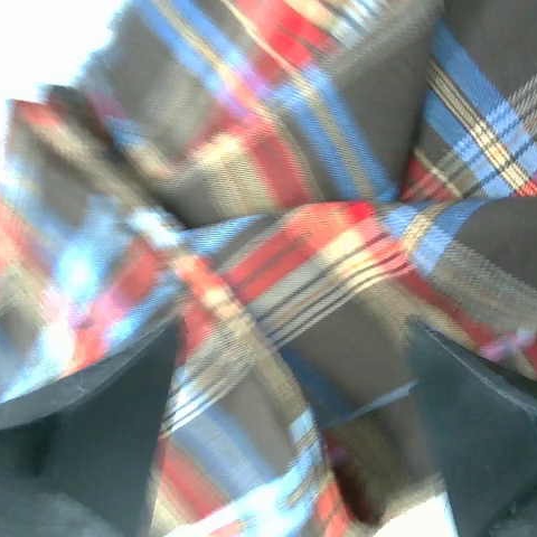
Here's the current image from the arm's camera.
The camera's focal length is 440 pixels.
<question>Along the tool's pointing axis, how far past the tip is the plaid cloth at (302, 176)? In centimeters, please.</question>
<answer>5.8 cm</answer>
